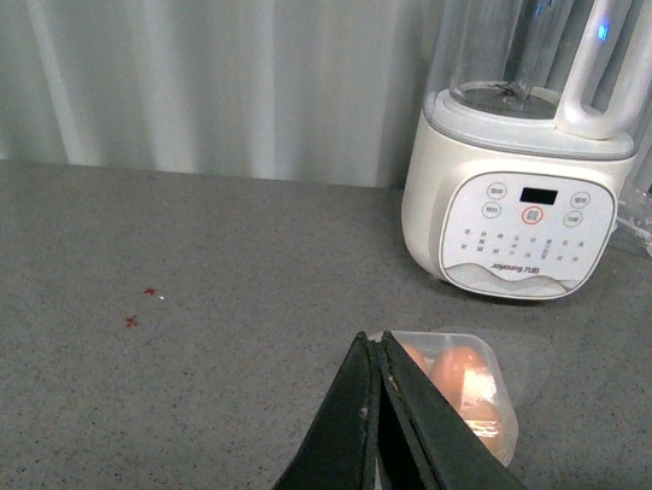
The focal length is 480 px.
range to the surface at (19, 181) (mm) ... 705
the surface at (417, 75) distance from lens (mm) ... 625
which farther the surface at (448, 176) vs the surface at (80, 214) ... surface at (80, 214)
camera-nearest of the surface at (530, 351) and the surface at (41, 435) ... surface at (41, 435)
